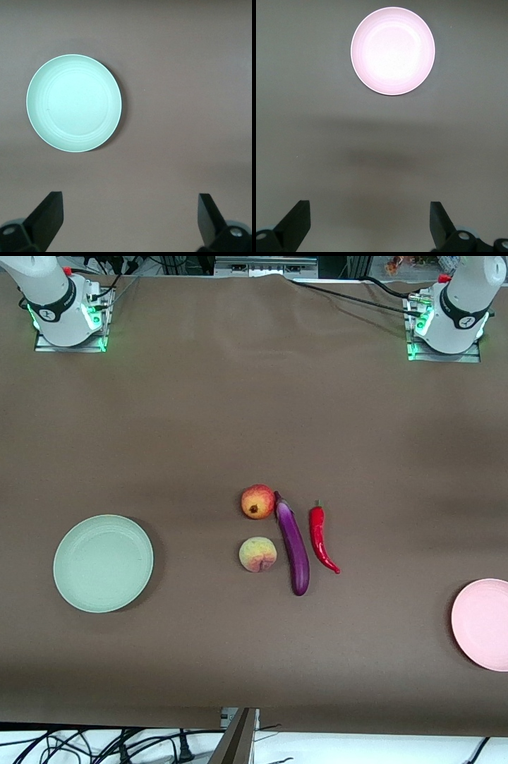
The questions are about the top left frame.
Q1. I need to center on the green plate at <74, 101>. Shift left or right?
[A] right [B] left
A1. B

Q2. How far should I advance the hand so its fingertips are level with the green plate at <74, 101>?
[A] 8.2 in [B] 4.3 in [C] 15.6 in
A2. C

